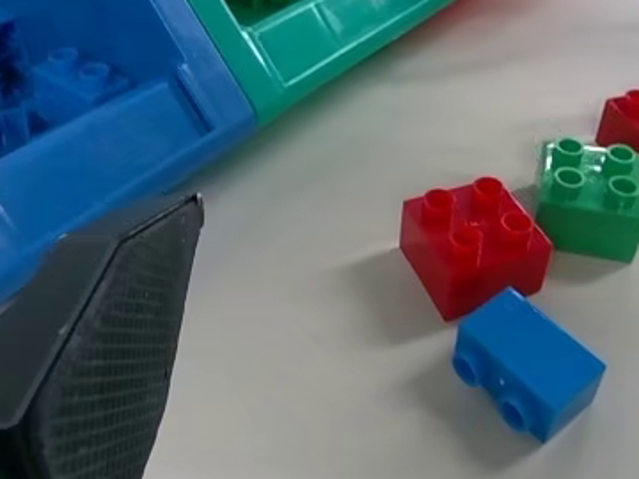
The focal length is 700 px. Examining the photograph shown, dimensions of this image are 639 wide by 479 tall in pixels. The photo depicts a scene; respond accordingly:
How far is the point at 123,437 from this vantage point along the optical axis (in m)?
0.077

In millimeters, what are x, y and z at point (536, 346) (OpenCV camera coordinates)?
(53, 26, 169)

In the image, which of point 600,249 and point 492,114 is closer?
point 600,249

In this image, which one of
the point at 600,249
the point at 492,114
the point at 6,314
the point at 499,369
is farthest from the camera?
the point at 492,114

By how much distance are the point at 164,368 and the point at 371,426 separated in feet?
0.310

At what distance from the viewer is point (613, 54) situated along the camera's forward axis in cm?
29.4

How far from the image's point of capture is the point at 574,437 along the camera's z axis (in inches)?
6.59

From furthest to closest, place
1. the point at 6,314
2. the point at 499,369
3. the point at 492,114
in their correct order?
the point at 492,114, the point at 499,369, the point at 6,314

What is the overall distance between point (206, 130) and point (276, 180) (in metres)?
0.041

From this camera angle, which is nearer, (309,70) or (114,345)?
(114,345)

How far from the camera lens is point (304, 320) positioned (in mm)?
199

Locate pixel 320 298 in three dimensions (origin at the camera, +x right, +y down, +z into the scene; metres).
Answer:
(0.001, 0.017, 0.204)

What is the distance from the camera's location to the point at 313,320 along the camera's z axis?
0.199m

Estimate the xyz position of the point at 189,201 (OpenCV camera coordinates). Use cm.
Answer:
(-1.8, -0.5, 9.9)

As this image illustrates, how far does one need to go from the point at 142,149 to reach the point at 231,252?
0.042 meters

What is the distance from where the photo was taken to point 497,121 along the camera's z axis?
26.1cm

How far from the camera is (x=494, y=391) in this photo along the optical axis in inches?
6.87

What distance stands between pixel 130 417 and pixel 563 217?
15.9 cm

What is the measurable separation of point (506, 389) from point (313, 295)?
0.204ft

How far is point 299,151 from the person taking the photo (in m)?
0.252

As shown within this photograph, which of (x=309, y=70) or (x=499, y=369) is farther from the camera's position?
(x=309, y=70)

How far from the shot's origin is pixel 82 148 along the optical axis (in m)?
0.187
